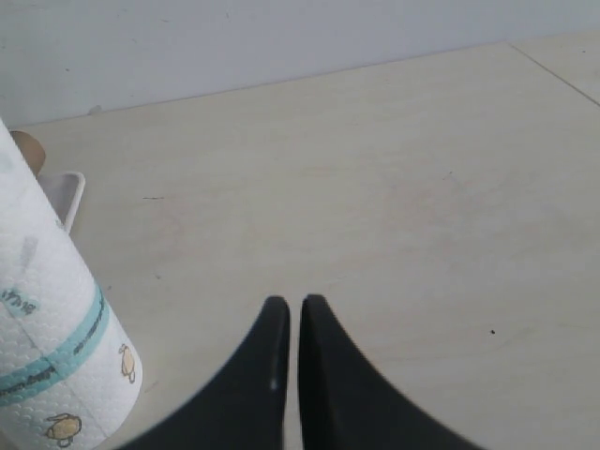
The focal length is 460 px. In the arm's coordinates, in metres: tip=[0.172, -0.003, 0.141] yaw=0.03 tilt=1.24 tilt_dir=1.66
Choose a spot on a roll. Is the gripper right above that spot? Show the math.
Roll: at (47, 320)
Spot straight below the gripper: below the picture
Gap right in the picture ~ -0.132 m
Gap up in the picture ~ 0.067 m
Picture right, in the arm's axes = (cos(yaw), sin(yaw)) = (cos(0.03), sin(0.03)) = (1.000, 0.030)
Picture up, in the arm's axes = (-sin(yaw), cos(yaw)) = (-0.030, 1.000)
Move = gap right * picture right + gap up * picture up = -0.132 * (1.000, 0.030) + 0.067 * (-0.030, 1.000) = (-0.134, 0.063) m
Target = tip + move = (0.172, -0.003) + (-0.134, 0.063) = (0.038, 0.060) m
Length of the move = sqrt((-0.134)**2 + 0.063**2) = 0.148 m
Lined up (within 0.02 m)? 0.148 >= 0.02, so no
